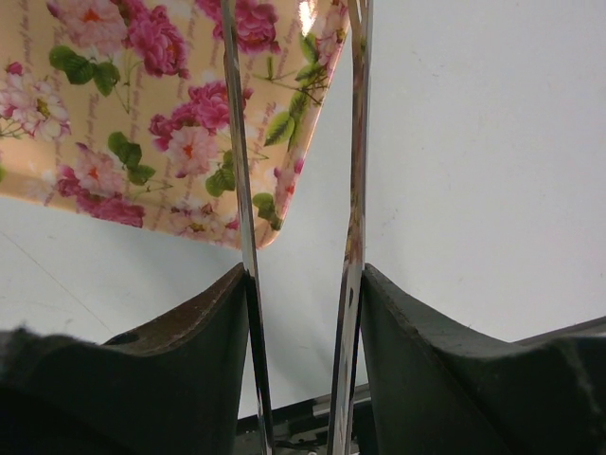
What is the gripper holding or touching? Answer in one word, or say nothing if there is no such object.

Nothing

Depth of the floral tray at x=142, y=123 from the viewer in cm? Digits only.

22.3

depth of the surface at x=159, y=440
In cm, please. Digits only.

6.5

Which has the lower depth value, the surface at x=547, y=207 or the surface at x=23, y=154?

surface at x=23, y=154

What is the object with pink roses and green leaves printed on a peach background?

It looks like a flat tray with a rounded corner.

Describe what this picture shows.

A gripper with two thin fingers is above a pale surface, with a peach floral tray at the upper left.

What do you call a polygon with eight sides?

An octagon

